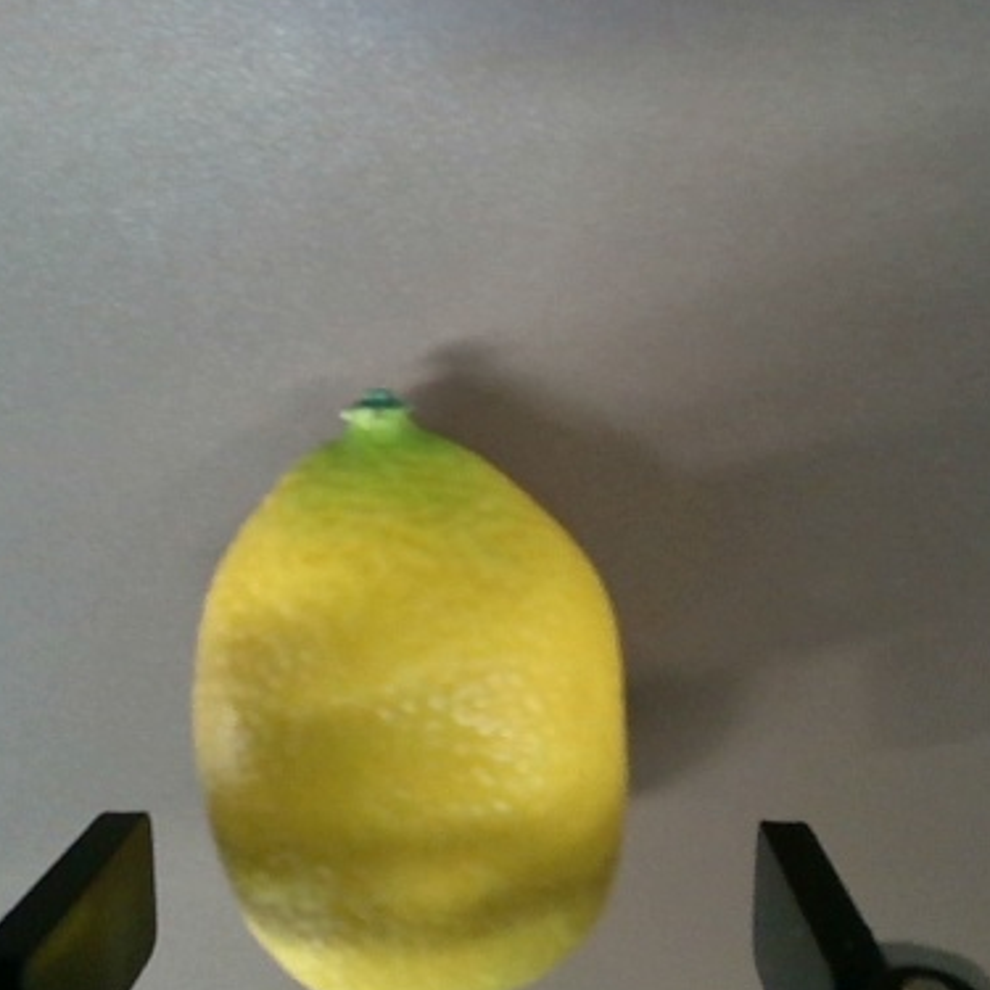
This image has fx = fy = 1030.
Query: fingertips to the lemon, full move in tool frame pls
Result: left 0.003 m, then up 0.042 m, then back 0.031 m
